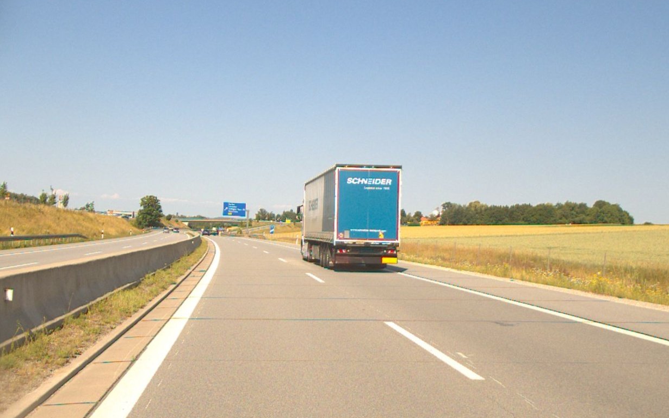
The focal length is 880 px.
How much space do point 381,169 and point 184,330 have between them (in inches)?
790

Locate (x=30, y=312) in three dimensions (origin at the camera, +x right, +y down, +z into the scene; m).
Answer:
(-4.06, 1.32, 11.48)

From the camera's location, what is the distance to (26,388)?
8113 millimetres

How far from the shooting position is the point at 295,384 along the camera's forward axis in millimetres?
8800

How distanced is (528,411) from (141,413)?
3331 millimetres

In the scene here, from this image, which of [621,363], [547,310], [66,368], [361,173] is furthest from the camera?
[361,173]

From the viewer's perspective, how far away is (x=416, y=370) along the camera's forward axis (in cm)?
980

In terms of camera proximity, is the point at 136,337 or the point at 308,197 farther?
the point at 308,197

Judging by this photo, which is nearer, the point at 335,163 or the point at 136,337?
the point at 136,337

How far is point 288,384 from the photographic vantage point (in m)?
8.77

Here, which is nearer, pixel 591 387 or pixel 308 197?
pixel 591 387

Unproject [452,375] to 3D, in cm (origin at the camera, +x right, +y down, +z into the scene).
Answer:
(129, 173, 968)

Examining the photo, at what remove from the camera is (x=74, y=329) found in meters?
12.8

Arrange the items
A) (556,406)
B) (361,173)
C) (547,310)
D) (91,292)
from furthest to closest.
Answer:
(361,173), (547,310), (91,292), (556,406)

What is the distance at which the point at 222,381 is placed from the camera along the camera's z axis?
886cm

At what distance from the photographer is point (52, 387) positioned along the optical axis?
838cm

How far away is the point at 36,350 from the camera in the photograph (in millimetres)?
9997

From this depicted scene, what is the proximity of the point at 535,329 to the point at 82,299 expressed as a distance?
25.0 feet

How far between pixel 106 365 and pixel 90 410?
268 cm

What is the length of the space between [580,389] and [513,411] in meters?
1.43

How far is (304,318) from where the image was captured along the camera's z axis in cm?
1548

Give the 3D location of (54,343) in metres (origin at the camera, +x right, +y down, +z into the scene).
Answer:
(-3.55, 1.62, 10.89)

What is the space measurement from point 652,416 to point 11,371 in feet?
20.2
